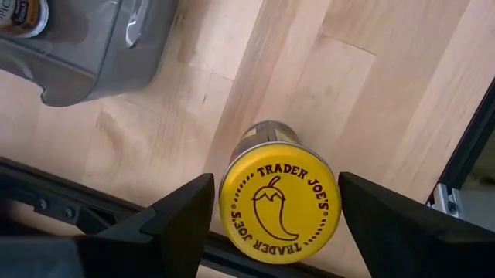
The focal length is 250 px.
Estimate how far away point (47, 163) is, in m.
0.21
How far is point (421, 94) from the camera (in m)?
0.19
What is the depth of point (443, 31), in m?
0.18
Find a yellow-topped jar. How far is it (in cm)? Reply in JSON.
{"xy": [281, 194], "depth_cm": 9.5}
